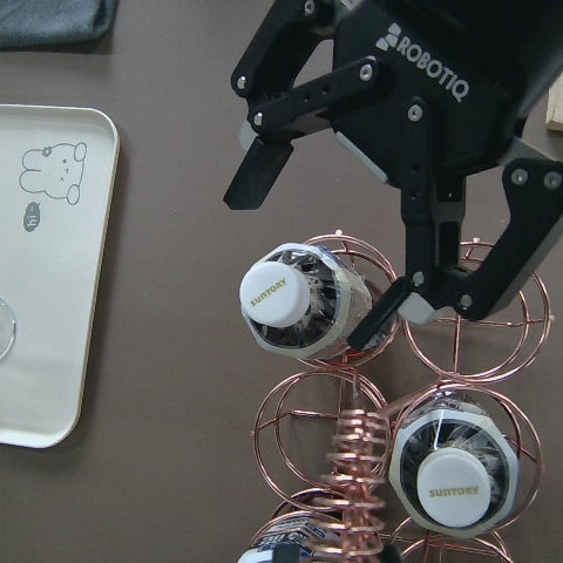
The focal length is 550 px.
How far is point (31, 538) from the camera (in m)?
0.470
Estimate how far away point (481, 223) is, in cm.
45.6
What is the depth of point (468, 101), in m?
0.168
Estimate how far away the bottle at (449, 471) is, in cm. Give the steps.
Physical span: about 6.4 cm
Endpoints: (403, 504), (501, 435)
Span in pixels = sqrt((501 - 403)^2 + (504 - 435)^2) = 120 px
Depth = focal length * physical span / span in pixels = 550 * 6.4 / 120 = 29.3 cm
